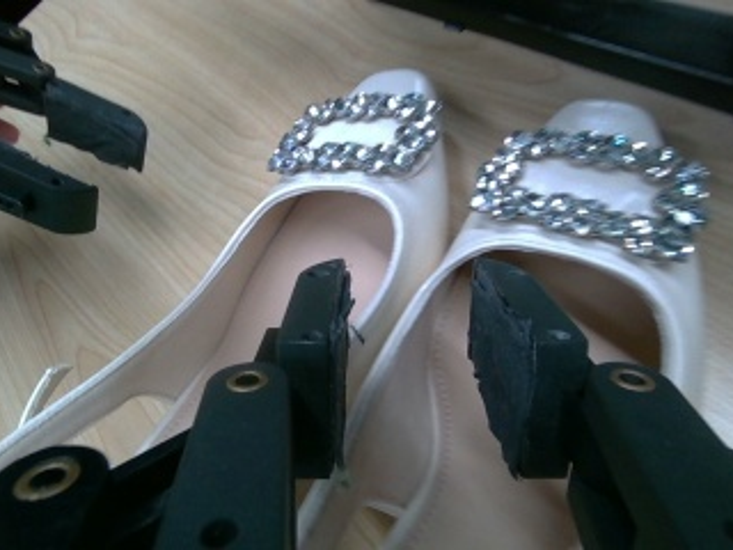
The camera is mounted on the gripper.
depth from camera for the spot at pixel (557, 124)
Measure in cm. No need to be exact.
16 cm
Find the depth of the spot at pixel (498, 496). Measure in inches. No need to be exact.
6 in
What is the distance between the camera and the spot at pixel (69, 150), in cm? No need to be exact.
30 cm
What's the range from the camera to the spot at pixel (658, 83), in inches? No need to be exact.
7 in
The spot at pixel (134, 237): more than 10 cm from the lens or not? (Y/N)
Y
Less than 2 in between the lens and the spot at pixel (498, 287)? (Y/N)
N
